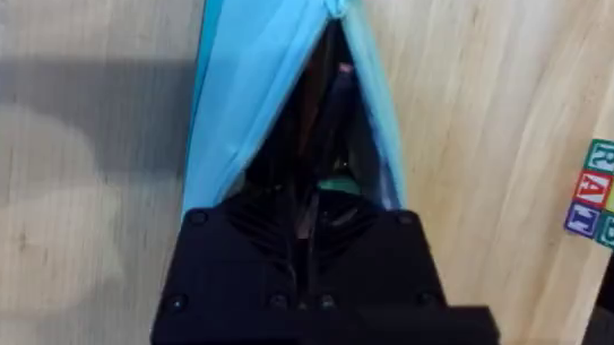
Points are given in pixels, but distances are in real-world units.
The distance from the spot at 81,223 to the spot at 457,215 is 11 in.
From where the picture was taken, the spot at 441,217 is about 13 in away.
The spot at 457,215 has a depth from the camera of 14 in.
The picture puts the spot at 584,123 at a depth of 15 in.
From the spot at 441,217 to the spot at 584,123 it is 7 in.
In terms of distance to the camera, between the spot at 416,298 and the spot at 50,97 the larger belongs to the spot at 50,97.
